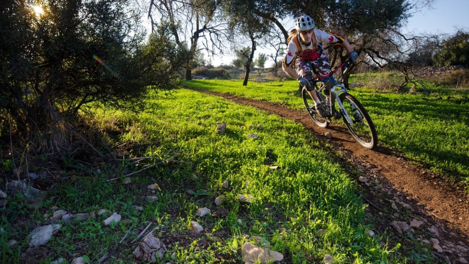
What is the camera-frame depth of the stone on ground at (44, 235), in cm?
215.8
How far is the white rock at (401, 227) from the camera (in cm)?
282.6
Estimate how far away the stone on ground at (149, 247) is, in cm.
212.7
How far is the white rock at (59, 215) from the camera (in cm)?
244.3
